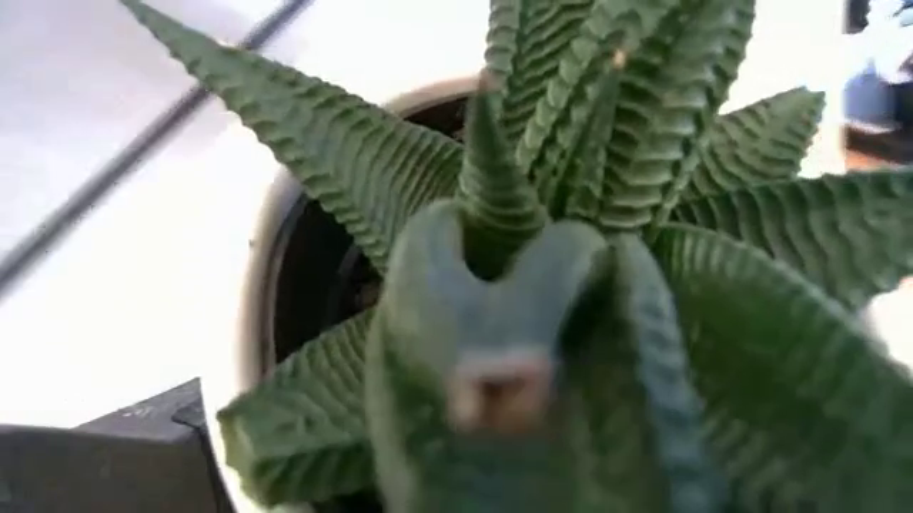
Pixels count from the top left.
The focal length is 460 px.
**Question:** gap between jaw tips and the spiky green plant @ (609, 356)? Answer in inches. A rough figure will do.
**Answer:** 2 in

